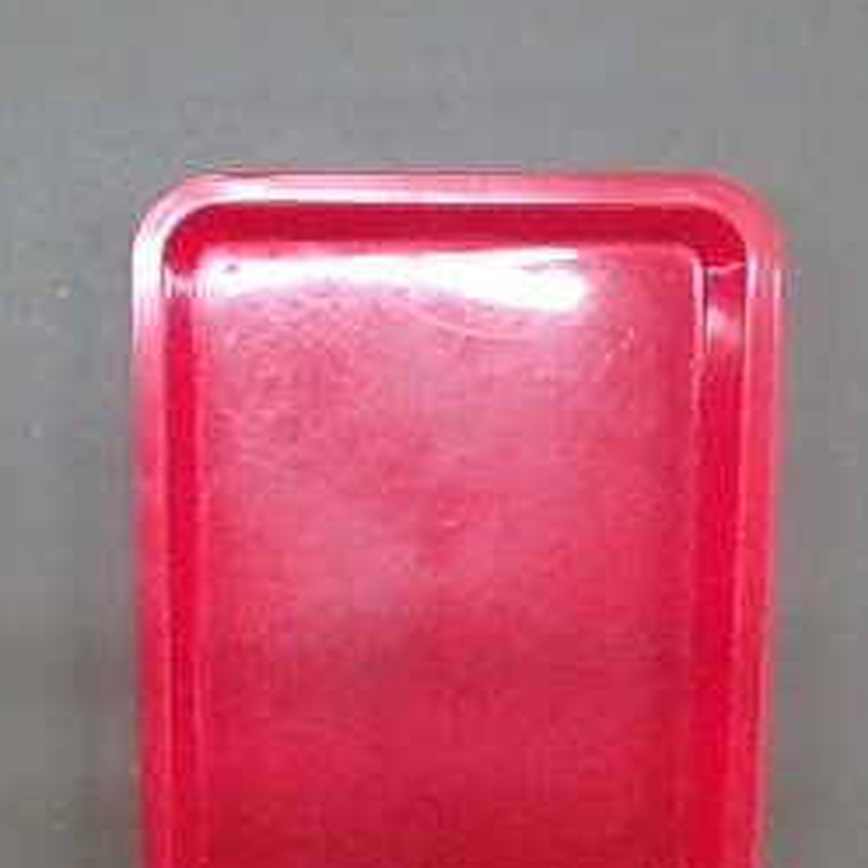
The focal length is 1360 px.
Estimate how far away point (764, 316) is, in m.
0.553
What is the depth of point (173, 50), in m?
0.566
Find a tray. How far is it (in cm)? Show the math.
Location: (456, 411)
Edges: (138, 568), (764, 568)
Apparent size = 764 − 138 = 626 px
True size ≈ 26.1 cm
Depth = focal length × true size ÷ apparent size = 1360 × 26.1 ÷ 626 = 56.7 cm
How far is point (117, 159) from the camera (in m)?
0.571
